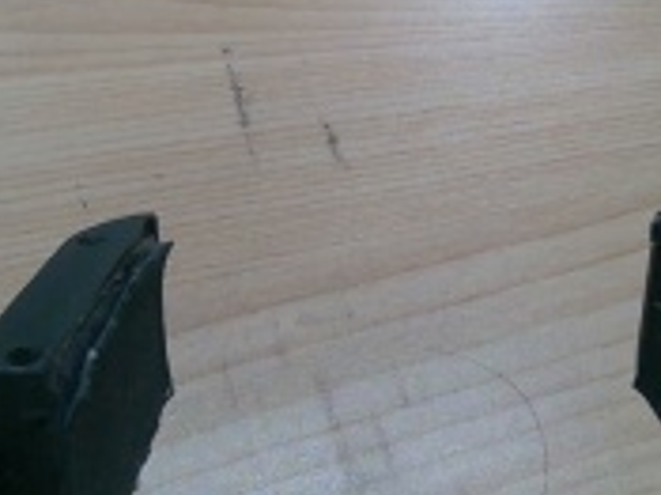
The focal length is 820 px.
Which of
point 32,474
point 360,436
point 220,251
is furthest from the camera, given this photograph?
point 220,251

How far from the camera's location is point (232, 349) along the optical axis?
0.18m

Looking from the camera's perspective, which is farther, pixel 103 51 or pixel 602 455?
pixel 103 51

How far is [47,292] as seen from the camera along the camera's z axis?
80 mm

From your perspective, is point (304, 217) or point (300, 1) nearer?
point (304, 217)

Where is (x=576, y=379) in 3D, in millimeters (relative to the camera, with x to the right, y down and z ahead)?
(54, 29, 182)

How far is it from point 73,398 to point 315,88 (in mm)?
161

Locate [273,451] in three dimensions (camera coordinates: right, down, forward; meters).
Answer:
(-0.012, 0.041, 0.167)

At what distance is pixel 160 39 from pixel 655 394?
0.17m

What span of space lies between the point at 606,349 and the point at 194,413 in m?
0.09

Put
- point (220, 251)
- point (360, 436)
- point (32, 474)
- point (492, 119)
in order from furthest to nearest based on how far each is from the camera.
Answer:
1. point (492, 119)
2. point (220, 251)
3. point (360, 436)
4. point (32, 474)

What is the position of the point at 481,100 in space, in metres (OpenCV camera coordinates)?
(0.041, -0.040, 0.224)

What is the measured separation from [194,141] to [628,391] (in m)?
0.12

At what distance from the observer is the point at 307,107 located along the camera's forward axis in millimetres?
218

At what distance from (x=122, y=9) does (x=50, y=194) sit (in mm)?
66

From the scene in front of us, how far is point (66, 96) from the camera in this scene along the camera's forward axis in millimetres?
212

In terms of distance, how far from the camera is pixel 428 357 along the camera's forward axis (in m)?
0.18

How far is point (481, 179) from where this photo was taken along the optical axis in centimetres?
21.0

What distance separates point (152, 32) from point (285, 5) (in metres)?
0.04

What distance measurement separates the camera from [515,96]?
8.93 inches

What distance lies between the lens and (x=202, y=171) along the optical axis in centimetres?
20.3

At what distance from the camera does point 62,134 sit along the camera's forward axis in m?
0.20

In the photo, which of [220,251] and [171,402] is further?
[220,251]
